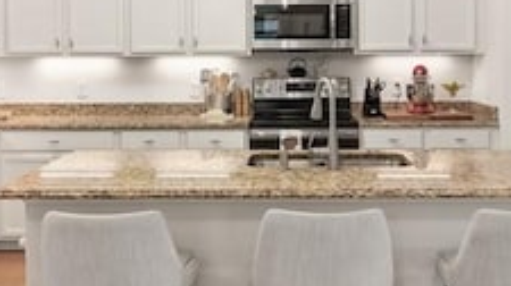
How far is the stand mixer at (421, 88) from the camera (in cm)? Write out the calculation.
Edge pixels: (421, 63), (421, 113)
Real span ≈ 38.6 cm
Span in the image = 113 - 63 = 50 px
Focal length ≈ 680 px
Distance from the camera = focal length * real span / span in the image = 680 * 38.6 / 50 = 525.0 cm
